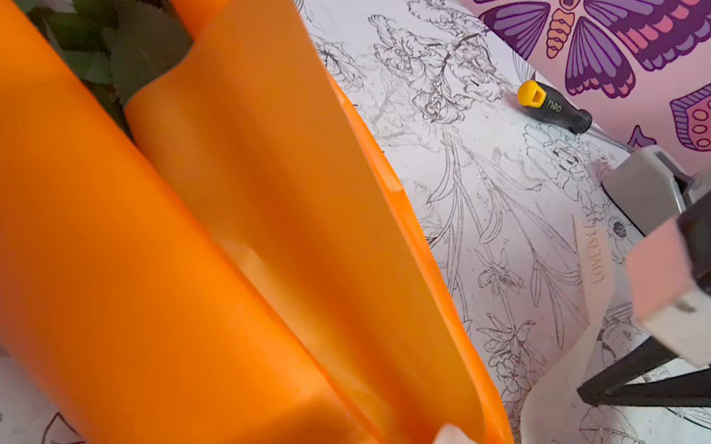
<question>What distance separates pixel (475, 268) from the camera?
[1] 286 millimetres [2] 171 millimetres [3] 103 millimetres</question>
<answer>[1]</answer>
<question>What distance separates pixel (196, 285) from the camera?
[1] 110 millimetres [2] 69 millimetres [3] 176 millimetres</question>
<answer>[1]</answer>
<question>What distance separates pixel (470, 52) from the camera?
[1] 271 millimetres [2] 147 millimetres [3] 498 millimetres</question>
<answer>[3]</answer>
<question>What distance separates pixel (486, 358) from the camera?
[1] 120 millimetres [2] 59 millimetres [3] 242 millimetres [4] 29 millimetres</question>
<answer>[3]</answer>
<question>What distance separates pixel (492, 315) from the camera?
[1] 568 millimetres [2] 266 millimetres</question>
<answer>[2]</answer>
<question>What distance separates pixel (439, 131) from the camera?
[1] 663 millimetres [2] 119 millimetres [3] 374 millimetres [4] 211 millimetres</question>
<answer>[3]</answer>
